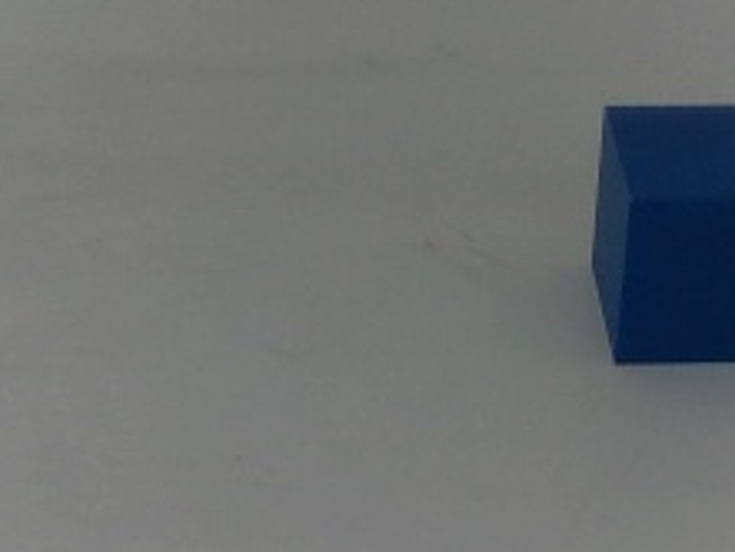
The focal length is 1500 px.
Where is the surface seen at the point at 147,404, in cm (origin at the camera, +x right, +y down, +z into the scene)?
(-5.6, 3.3, 38.3)

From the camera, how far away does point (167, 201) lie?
18.41 inches

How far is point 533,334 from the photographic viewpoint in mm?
408

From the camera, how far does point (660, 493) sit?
0.353 meters

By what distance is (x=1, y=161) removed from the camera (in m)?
0.491

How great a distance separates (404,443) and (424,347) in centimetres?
4.1

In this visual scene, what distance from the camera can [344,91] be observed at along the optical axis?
534 mm

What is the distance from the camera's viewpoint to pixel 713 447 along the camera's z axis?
0.367 metres

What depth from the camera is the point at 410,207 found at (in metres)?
0.465

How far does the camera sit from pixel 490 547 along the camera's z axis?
0.337 m

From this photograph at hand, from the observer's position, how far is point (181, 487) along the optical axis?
0.355m

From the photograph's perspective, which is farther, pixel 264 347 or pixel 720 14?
pixel 720 14

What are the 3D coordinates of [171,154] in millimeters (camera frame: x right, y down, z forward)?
(-64, -39, 493)

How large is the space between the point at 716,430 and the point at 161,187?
0.195 metres

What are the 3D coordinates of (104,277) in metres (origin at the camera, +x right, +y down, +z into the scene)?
(-0.075, 0.001, 0.431)

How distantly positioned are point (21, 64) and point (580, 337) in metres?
0.250

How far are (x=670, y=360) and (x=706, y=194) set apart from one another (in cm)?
5.0

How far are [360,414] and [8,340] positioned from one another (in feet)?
0.327

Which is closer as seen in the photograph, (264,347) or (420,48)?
(264,347)

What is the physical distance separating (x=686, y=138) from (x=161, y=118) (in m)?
0.197
